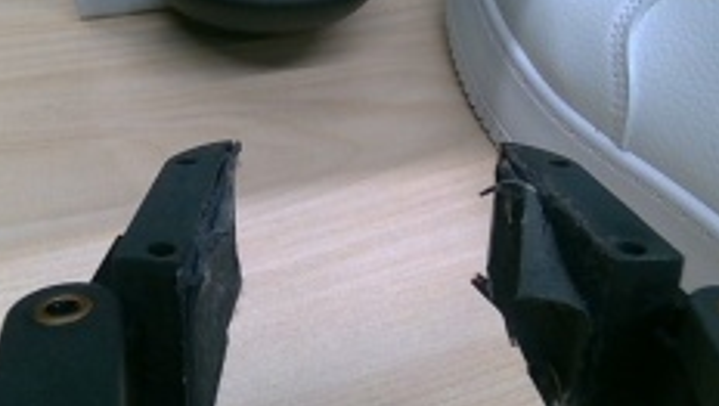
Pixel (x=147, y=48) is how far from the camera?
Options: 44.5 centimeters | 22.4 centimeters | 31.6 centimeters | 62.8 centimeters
22.4 centimeters
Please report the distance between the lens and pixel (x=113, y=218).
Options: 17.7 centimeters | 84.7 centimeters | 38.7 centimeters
17.7 centimeters
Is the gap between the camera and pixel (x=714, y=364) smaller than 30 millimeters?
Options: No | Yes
No
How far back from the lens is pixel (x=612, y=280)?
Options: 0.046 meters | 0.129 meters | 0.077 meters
0.077 meters
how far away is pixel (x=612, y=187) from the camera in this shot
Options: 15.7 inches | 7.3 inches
7.3 inches
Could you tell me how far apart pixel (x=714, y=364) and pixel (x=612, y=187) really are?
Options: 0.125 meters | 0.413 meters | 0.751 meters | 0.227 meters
0.125 meters
